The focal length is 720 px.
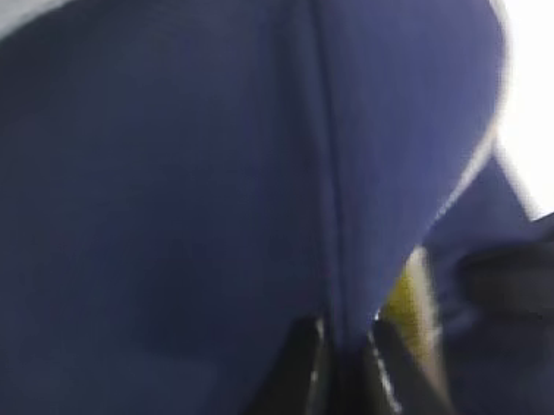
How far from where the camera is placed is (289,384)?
0.094 meters

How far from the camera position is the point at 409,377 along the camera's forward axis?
95 mm

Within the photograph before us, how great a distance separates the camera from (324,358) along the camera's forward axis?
0.102 metres

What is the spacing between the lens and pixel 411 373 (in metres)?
0.097

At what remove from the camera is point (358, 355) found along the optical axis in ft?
0.338
